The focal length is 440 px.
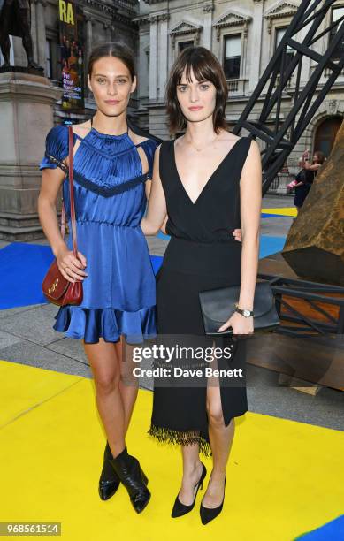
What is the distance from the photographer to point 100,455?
2.36 m

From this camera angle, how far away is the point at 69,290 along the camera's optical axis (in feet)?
5.78

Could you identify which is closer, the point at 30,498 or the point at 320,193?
the point at 30,498

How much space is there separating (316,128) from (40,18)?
17.0 m

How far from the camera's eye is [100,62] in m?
1.78

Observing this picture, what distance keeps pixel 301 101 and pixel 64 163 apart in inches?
133

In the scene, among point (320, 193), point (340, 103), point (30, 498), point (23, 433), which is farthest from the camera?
point (340, 103)

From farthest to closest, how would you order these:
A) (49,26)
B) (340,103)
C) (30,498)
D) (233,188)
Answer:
(49,26) → (340,103) → (30,498) → (233,188)

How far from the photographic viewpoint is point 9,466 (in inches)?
88.4

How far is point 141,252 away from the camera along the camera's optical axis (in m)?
1.92

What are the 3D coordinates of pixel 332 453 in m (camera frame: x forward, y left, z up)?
(2.39, -0.87, -0.99)

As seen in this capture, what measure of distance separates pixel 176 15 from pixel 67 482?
29.4m

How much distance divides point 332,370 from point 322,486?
3.53ft

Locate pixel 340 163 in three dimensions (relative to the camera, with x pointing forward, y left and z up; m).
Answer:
(3.84, -1.47, 0.94)

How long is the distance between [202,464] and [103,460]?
0.50 m

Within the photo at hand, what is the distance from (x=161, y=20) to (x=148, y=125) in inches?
249

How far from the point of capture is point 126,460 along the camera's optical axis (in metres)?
2.05

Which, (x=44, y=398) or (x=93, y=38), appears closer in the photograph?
(x=44, y=398)

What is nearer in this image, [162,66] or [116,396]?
[116,396]

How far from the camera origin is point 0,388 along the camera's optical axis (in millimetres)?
3000

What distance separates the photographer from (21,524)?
1887mm

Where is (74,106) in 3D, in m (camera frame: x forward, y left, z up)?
(26.17, 5.77, 9.74)

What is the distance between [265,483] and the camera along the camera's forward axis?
2.16 meters
